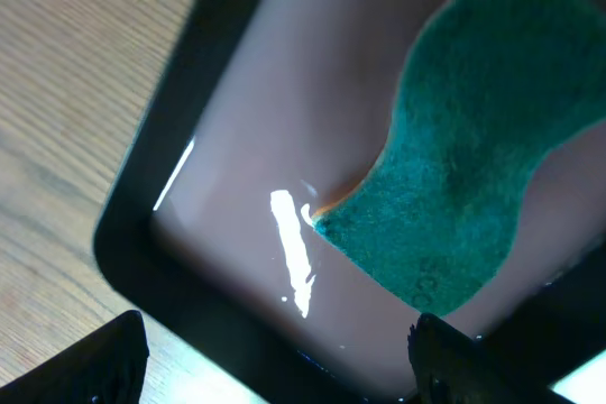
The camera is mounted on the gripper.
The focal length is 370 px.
* **distance, fingertips to the black tray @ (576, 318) (inches):** 5.0
* **Image up/down needed from the gripper axis for the green sponge:** up
* **forward TCP travel left to the green sponge (inches):** 2.1
* **the green sponge lateral displacement from the gripper axis (inches; positive means right):** 3.1
